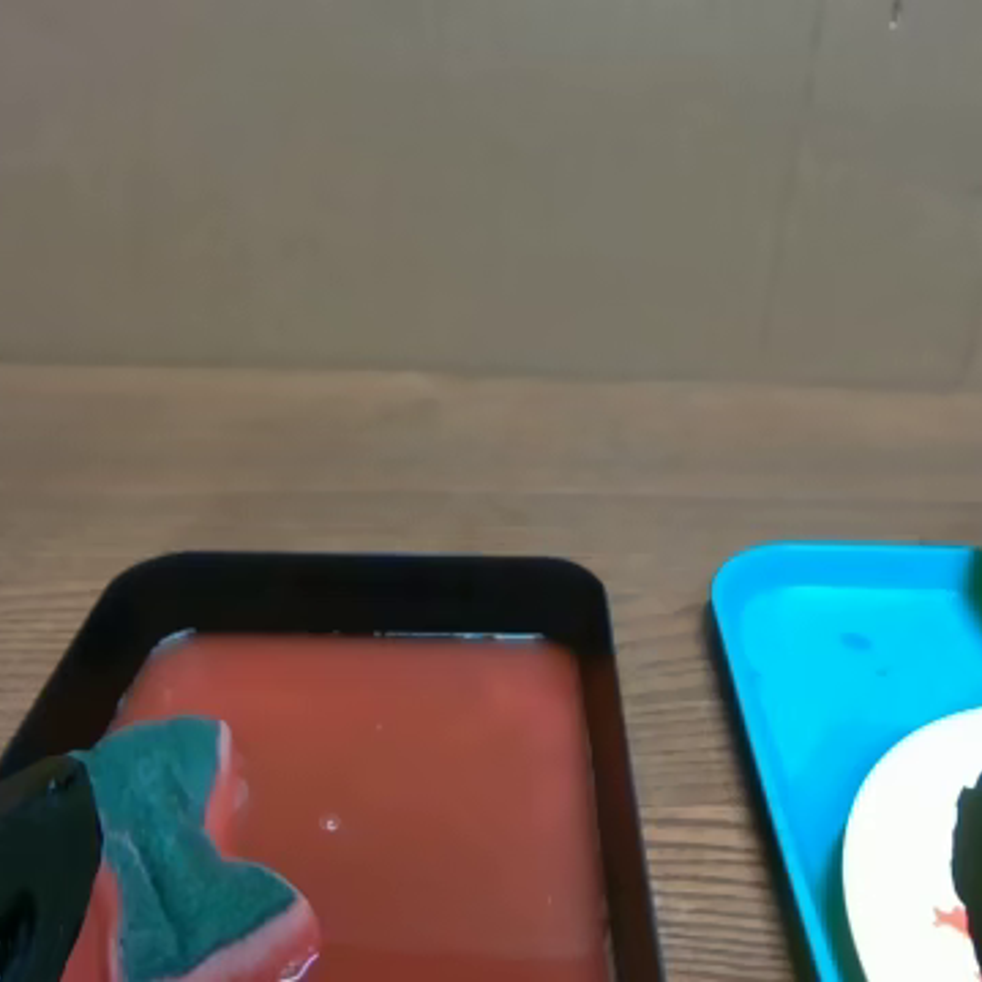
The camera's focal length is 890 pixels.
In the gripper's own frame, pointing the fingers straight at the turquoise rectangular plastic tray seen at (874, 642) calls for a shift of 145 millimetres to the right and 148 millimetres down.
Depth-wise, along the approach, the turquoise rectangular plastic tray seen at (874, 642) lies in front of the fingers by 236 millimetres.
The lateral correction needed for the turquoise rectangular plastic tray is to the right.
